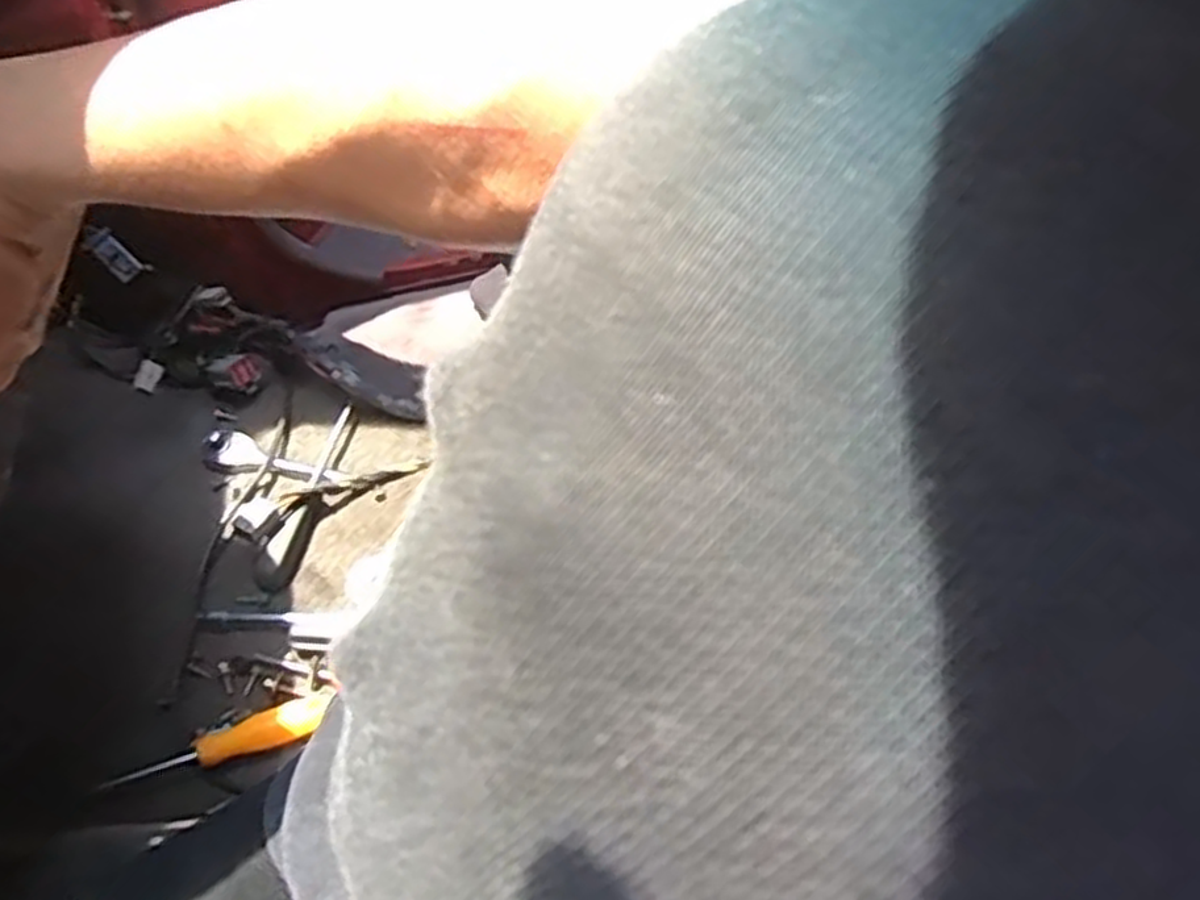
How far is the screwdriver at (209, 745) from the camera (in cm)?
61.8
